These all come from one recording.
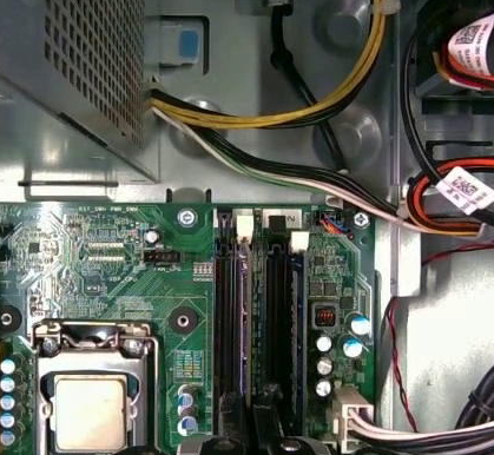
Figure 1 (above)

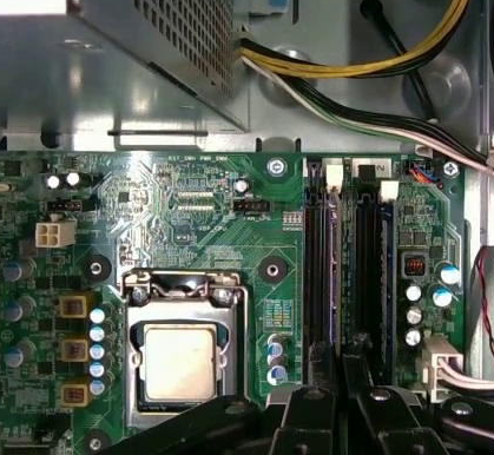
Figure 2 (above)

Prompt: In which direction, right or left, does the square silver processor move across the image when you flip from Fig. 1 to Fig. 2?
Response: right

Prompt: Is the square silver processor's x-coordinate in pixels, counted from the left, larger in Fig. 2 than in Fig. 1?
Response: yes

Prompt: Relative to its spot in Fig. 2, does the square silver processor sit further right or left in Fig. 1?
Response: left

